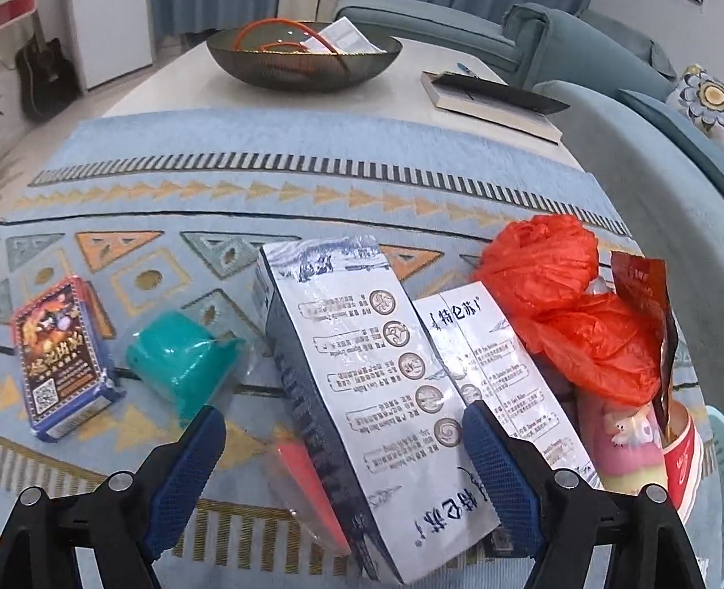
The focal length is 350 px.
> At what distance from the camera does the pink can @ (624, 442) appear in centimetres? Answer in JSON.
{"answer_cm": 13.0}
> How far is the crumpled orange plastic bag @ (567, 305) from me, looking through this camera in centimetres? Answer in JSON.
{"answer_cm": 16.6}
> Give the 3D distance separating the pink can @ (624, 442) and the small card box @ (61, 356). [centimetres] Answer in JSON.
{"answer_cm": 29.9}
> which is nearer, the dark bowl @ (304, 62) or the blue patterned rug @ (207, 208)
Answer in JSON.
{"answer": "blue patterned rug"}
> Is the white table @ (161, 82) nearer to the camera than the teal wrapper @ (184, 359), or the other way round? Answer in JSON.
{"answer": "teal wrapper"}
> What's the camera depth reading for the small card box @ (61, 356) in centimetres? Answer in JSON.
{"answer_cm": 13.5}
> Could you check which is nearer to the camera, pixel (275, 186) or pixel (529, 63)? Answer in JSON.
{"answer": "pixel (275, 186)"}
> What's the range from the camera to pixel (318, 380) in centimetres? Answer in JSON.
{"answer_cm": 12.1}
